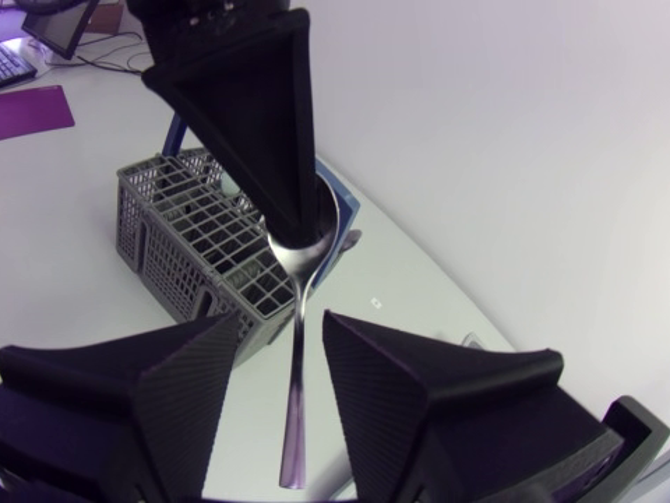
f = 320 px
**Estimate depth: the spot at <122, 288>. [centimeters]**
30.1 cm.

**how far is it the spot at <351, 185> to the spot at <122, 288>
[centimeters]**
59.1 cm.

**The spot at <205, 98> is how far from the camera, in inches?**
3.4 in.

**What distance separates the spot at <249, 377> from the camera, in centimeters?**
31.6 cm.

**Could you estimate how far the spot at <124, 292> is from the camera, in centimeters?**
29.9 cm.

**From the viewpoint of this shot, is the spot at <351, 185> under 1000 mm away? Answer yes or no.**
Yes.

